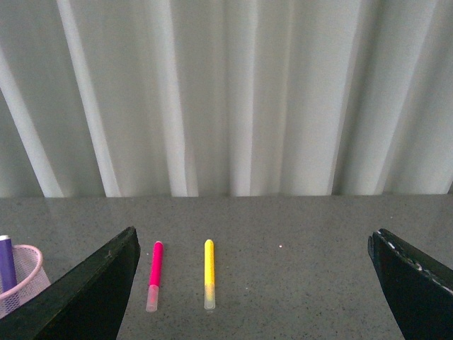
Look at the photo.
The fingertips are 287 millimetres off the table.
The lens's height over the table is 355 millimetres.
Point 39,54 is 310 millimetres above the table.
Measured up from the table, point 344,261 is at 0 millimetres.
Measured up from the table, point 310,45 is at 319 millimetres.
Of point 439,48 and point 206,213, point 206,213 is lower.
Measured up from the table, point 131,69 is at 277 millimetres.
